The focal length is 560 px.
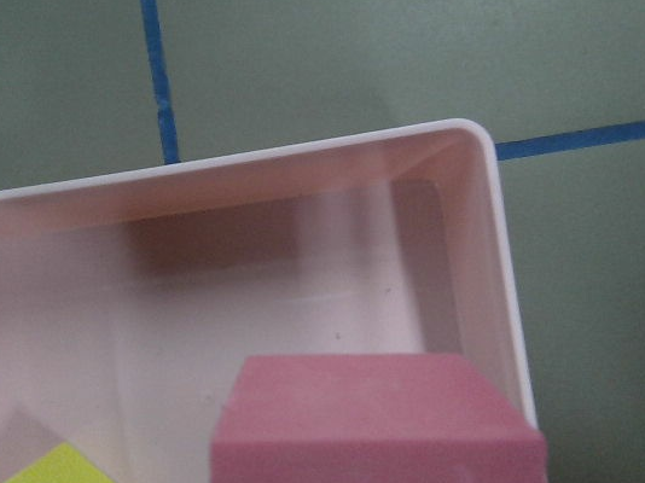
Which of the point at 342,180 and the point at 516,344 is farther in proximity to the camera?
the point at 342,180

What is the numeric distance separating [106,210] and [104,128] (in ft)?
0.239

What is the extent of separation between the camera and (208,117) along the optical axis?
34.0cm

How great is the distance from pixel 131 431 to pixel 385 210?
0.202 metres

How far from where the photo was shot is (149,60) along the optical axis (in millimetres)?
344

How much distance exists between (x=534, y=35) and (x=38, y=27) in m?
0.308

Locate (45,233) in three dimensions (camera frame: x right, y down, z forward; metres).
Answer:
(-0.173, -0.005, 0.345)

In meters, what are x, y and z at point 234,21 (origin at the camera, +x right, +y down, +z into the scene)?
(-0.054, -0.136, 0.340)

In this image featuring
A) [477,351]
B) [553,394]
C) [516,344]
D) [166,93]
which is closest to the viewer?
[516,344]

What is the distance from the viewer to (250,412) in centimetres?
10.2

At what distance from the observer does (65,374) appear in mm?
343

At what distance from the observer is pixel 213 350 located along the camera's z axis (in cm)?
33.5

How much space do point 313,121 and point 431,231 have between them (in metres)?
0.096

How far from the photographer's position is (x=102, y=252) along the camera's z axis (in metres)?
0.342

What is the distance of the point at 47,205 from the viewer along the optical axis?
0.875ft

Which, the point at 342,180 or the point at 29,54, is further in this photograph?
the point at 29,54

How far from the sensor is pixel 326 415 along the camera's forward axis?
0.101 m

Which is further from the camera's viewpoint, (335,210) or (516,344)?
(335,210)

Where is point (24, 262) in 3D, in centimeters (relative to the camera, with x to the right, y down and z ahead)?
(-18.6, 1.3, 34.6)

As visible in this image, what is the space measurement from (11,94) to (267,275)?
0.666ft

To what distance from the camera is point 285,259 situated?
0.332m

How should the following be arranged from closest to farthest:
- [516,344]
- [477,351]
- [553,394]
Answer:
[516,344], [477,351], [553,394]

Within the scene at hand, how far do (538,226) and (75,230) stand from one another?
278 mm
